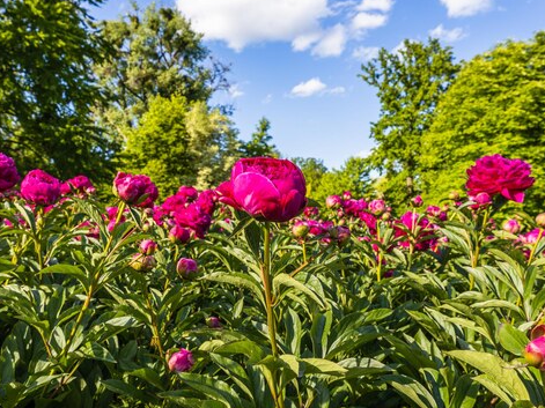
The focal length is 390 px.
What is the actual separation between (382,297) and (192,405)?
98cm

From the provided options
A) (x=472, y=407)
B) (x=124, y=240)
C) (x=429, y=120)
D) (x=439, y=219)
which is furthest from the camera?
(x=429, y=120)

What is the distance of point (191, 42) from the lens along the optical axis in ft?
93.1

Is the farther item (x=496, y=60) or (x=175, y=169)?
(x=175, y=169)

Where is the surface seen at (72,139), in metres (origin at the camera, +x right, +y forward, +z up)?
(-5.75, 11.07, 1.86)

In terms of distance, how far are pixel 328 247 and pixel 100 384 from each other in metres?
1.15

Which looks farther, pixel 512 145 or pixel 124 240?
pixel 512 145

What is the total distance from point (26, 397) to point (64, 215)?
7.34 ft

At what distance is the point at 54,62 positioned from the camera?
10.8 metres

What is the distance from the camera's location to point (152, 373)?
1.08m

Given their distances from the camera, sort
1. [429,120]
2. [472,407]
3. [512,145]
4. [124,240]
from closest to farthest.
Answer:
[472,407] < [124,240] < [512,145] < [429,120]

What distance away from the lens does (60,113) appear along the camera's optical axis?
455 inches

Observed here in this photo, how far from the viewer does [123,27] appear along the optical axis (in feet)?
90.6

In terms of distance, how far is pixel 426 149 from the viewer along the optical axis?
1674cm

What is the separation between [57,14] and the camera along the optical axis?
409 inches

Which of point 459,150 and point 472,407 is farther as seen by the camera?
point 459,150

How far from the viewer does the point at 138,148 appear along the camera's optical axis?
21272mm

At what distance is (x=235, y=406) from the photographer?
3.20 ft

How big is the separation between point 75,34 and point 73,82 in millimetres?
1356

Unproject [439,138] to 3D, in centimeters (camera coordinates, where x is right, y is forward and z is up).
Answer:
(648, 1559, 258)

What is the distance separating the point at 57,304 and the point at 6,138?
1321cm

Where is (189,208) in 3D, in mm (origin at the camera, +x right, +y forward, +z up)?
(-424, 1986, -23)

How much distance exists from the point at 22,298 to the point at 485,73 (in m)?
17.2
